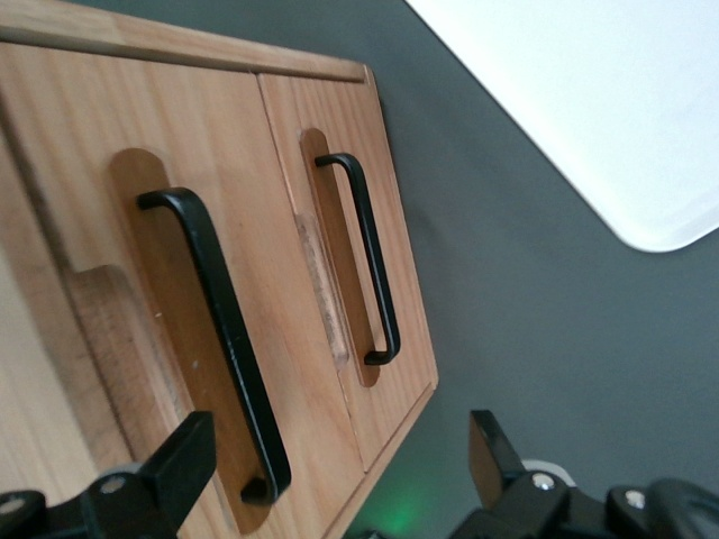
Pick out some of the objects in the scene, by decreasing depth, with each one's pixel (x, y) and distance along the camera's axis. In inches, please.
1. white plastic tray: [621, 97], 12.7 in
2. wooden cabinet: [102, 110], 7.3 in

